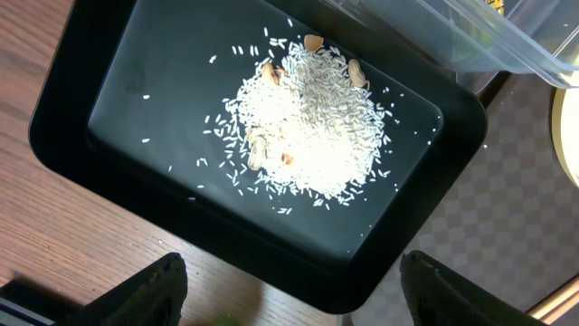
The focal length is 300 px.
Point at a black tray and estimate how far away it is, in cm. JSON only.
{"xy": [314, 250], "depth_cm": 25.5}
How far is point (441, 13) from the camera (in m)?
0.143
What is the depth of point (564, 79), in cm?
12.2
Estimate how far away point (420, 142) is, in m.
0.231
